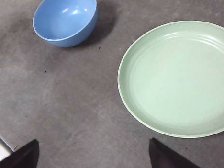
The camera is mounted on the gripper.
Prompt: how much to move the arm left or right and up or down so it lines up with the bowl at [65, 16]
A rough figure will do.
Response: Left 6 cm and up 6 cm

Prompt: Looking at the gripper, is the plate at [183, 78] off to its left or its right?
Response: Right

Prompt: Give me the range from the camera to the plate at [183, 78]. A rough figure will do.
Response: Roughly 35 cm

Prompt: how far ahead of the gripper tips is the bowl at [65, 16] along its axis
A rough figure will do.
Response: Roughly 41 cm

